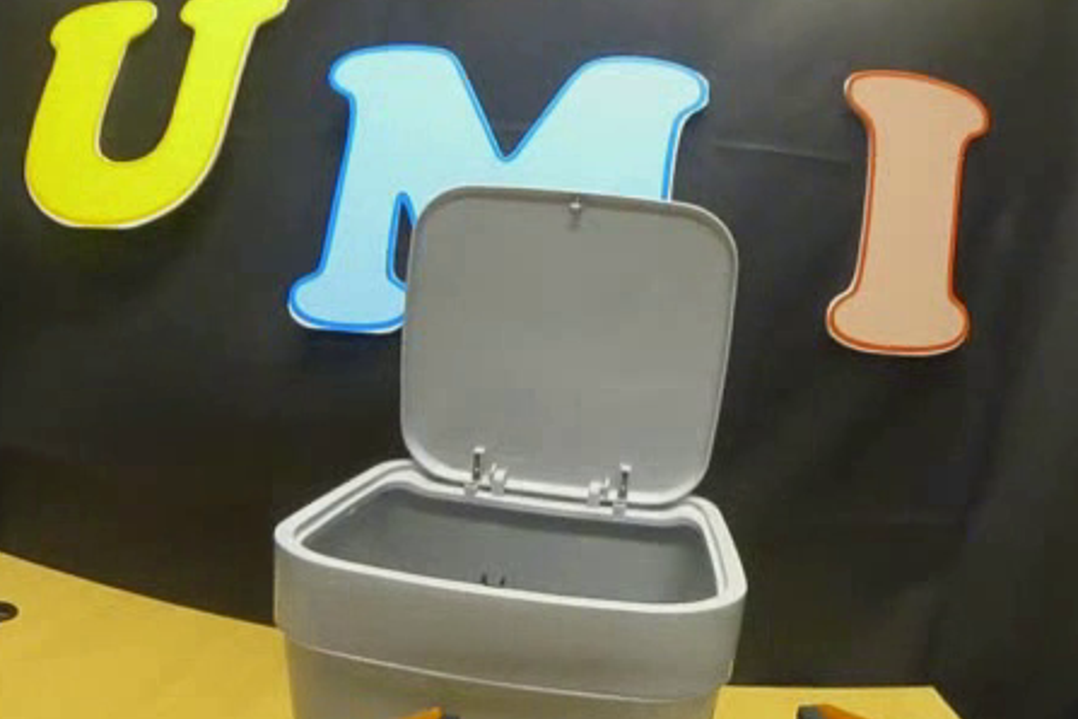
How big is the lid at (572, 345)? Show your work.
Real size ~ 19.0 cm
Edges: (404, 330), (723, 359)
Size in pixels = sqrt((723 - 404)**2 + (359 - 330)**2) = 320 px
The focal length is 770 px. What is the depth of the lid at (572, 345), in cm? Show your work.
Distance = focal length * real size / size in pixels = 770 * 19.0 / 320 = 45.7 cm
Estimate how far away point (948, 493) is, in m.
0.718
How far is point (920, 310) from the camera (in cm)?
67.5
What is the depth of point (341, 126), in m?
0.627
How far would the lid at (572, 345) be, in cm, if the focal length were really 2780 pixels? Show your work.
Distance = focal length * real size / size in pixels = 2780 * 19.0 / 320 = 165.1 cm
